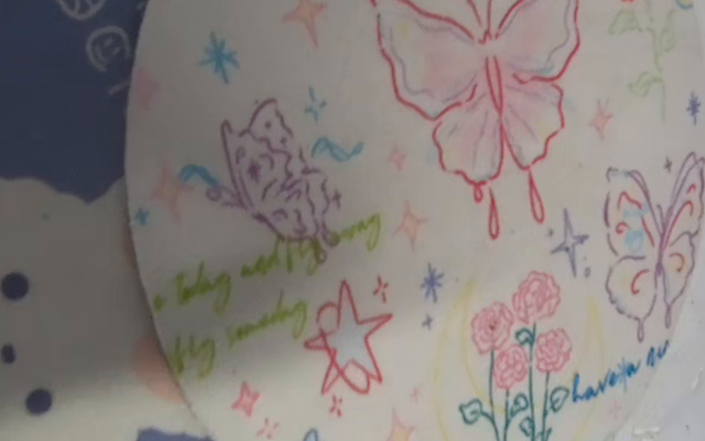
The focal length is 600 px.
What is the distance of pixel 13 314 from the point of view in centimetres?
11.2

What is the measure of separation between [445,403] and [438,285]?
3.0 cm

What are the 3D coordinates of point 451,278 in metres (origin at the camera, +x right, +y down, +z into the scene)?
(0.024, 0.013, 0.159)

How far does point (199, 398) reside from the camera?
0.131m

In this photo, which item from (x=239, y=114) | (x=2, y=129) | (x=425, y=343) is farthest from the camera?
(x=425, y=343)

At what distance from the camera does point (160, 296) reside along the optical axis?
0.124 m

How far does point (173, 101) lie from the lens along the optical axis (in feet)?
0.394

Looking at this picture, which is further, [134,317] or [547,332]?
[547,332]

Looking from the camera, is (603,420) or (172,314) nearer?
(172,314)

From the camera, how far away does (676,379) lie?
20.1 centimetres

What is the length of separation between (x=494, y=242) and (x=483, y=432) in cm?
4.8

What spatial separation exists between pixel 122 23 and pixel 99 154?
2.5 cm

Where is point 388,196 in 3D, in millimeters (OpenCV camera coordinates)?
(8, -6, 147)

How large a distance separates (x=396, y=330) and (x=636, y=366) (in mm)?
84

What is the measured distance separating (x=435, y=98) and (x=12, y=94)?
0.312ft

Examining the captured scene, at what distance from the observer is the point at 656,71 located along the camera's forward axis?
0.596ft

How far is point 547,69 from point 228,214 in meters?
0.093

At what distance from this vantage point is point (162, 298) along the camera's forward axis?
125mm

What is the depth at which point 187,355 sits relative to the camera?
0.129m

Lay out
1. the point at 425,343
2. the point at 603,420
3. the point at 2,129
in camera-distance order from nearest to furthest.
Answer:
the point at 2,129 → the point at 425,343 → the point at 603,420

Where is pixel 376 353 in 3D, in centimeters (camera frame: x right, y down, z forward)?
(0.5, 3.0, 15.1)

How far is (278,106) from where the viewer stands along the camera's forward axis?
0.429 feet
